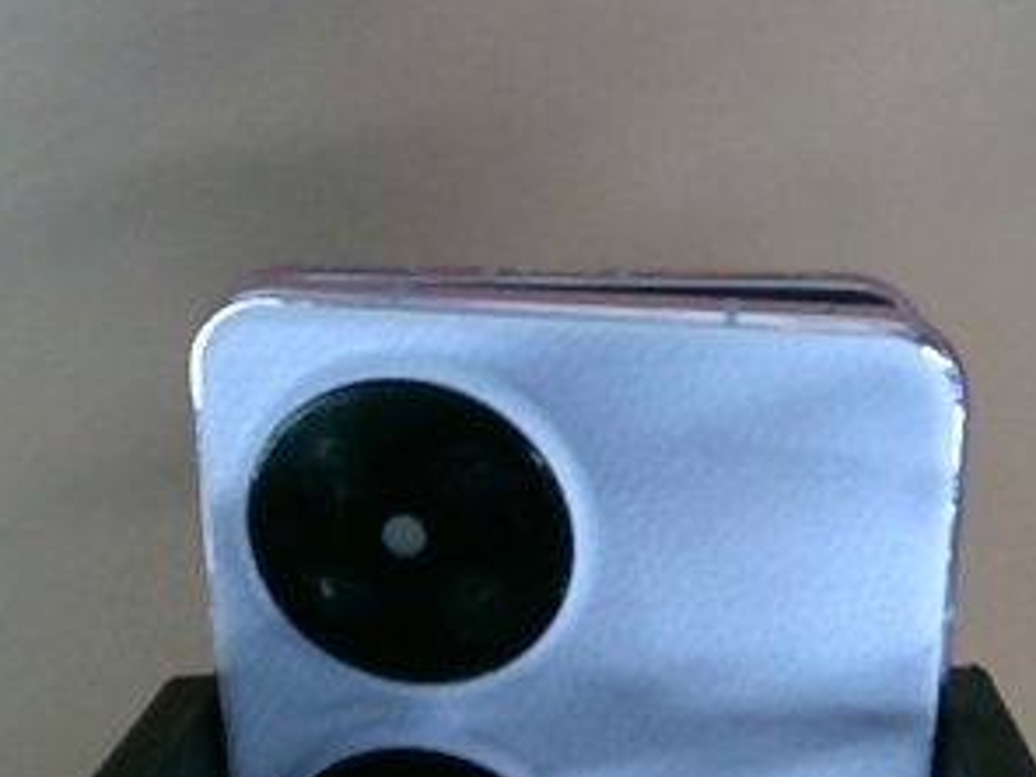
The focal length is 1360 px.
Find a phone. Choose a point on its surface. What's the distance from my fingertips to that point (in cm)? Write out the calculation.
Where the fingertips would meet: at (581, 708), depth ≈ 16.4 cm
Phone: at (579, 558), depth ≈ 12.5 cm
Ahead = object depth − fingertip depth = 12.5 − 16.4 = -3.9 cm
Right of the fingertips ≈ 0.2 cm
Down from the fingertips ≈ -2.8 cm
Total distance = √(ahead² + right² + down²) = √((-3.9)² + 0.2² + (-2.8)²) = 4.8 cm
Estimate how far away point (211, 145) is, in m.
0.32
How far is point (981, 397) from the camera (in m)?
0.34
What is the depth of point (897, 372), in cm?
11.8
